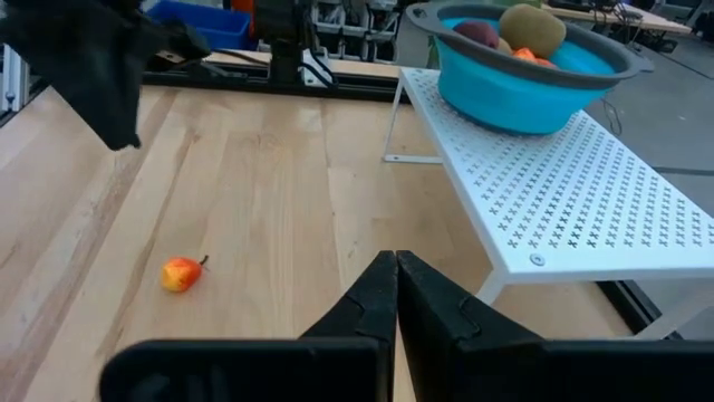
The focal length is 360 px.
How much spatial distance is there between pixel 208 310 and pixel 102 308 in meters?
0.09

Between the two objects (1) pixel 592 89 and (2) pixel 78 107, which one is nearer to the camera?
(2) pixel 78 107

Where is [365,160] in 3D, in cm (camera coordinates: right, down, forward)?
(1.0, -6.3, 53.3)

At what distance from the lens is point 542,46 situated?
15.31 inches

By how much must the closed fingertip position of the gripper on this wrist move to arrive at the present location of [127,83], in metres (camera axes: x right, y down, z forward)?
(-0.153, -0.093, 0.112)

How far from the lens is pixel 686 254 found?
26.6cm

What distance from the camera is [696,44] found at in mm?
5409

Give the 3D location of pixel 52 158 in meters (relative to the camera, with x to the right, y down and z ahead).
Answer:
(-0.374, -0.055, 0.436)

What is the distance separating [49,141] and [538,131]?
0.58 m

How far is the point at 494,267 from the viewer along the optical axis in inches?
9.58

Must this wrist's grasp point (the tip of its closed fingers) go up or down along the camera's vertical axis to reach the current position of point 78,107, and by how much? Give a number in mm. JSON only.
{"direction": "up", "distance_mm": 74}

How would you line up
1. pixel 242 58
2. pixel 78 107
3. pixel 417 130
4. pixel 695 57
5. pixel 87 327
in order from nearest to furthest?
pixel 78 107 → pixel 87 327 → pixel 417 130 → pixel 242 58 → pixel 695 57

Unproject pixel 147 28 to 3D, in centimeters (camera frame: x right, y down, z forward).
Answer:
(-13.8, -11.4, 23.4)

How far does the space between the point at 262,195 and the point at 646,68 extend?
414mm

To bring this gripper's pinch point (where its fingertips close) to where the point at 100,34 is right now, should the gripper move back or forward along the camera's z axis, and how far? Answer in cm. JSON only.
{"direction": "forward", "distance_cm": 9.4}

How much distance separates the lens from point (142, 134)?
1.633ft

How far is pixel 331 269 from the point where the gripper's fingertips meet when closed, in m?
0.28

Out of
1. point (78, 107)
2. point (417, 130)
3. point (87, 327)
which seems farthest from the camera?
point (417, 130)

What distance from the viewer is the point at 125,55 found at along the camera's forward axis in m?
0.22

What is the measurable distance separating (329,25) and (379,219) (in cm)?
195.4

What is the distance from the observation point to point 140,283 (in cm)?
33.2

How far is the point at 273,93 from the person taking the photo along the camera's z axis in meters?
0.64

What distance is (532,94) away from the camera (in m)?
0.30

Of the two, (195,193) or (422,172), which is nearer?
(195,193)

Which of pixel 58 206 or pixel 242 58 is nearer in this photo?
pixel 58 206

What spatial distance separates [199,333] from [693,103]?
5.01m

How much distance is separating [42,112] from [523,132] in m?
0.62
